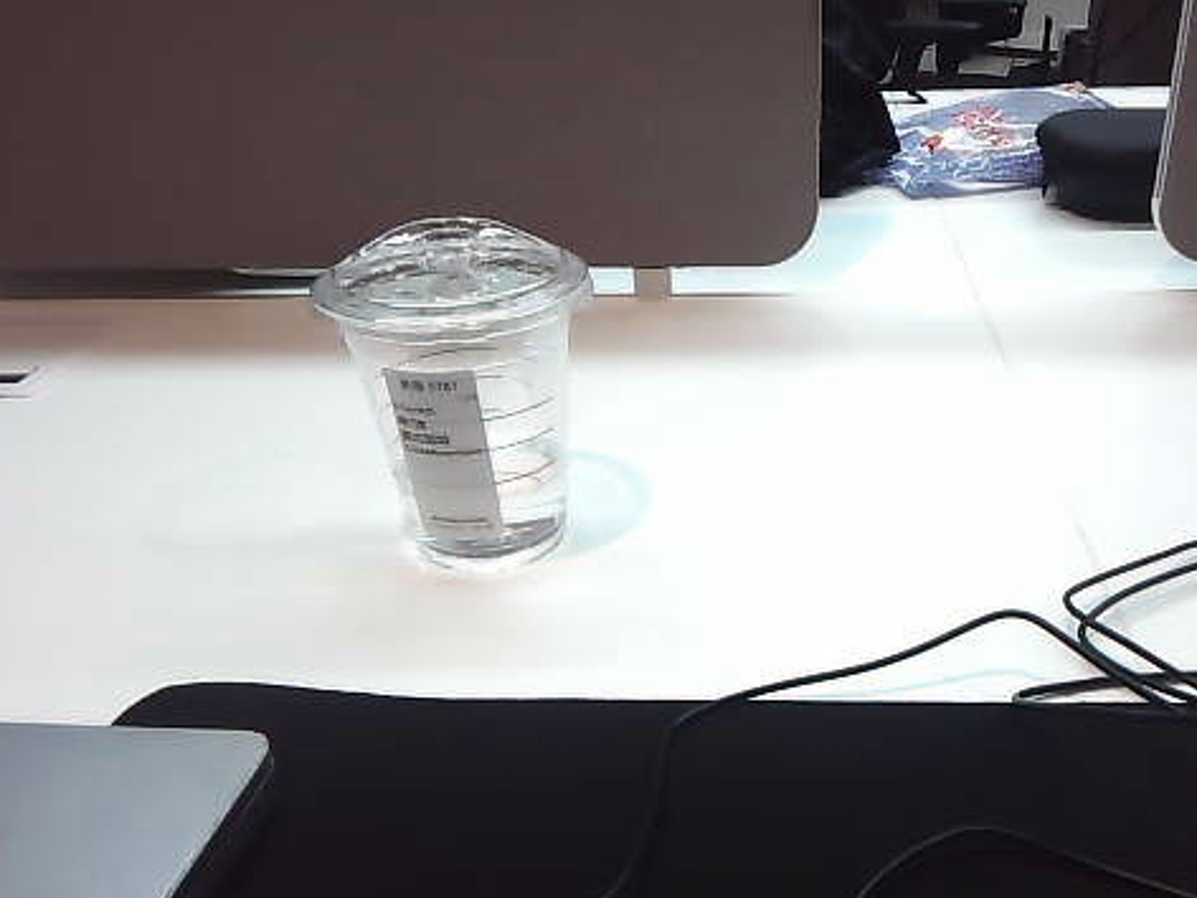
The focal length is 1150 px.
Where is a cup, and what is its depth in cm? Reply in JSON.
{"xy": [455, 305], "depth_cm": 38.8}
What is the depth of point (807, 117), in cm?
65.3
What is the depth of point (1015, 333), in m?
0.66
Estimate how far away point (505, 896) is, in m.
0.29
